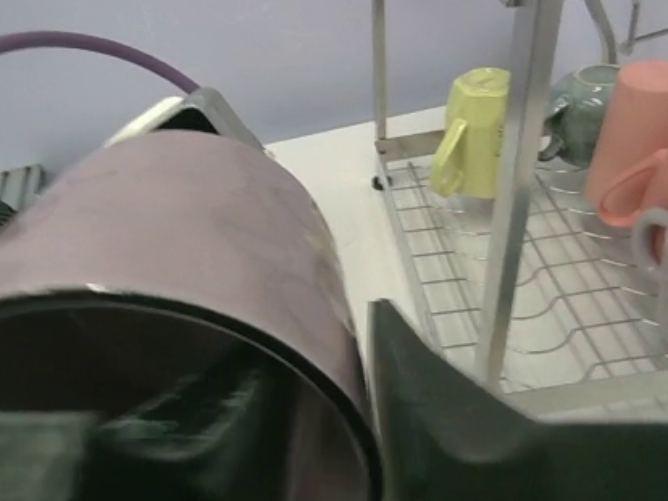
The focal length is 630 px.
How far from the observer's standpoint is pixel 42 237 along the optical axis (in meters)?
0.104

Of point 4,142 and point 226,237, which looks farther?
point 4,142

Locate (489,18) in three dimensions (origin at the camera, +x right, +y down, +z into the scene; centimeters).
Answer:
(22.7, -33.9, 90.5)

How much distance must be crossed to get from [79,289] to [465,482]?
0.062 m

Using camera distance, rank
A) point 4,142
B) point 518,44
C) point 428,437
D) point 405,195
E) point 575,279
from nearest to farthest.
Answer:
point 428,437 < point 518,44 < point 575,279 < point 405,195 < point 4,142

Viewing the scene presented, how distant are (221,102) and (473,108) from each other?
0.385 metres

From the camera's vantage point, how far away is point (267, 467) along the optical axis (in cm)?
8.1

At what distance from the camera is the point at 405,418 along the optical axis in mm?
82

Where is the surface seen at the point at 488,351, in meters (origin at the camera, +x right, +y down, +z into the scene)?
(0.086, 0.056, 0.350)

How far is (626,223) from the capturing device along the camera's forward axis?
54.8cm

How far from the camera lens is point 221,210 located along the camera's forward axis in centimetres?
11.7

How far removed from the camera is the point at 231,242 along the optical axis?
10.8 centimetres

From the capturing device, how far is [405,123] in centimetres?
85.7

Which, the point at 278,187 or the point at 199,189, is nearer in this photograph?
the point at 199,189

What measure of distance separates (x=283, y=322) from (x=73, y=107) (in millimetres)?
834

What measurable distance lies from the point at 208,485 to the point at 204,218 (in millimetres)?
70

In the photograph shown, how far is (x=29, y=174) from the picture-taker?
0.852 meters

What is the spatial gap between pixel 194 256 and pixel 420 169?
2.208ft

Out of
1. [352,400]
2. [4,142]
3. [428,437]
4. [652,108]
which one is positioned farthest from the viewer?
[4,142]

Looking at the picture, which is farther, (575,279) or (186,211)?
(575,279)

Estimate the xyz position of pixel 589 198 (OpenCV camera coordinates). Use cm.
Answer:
(24.1, -4.9, 58.6)

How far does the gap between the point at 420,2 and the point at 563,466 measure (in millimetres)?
912

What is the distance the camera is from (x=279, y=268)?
11.2 centimetres
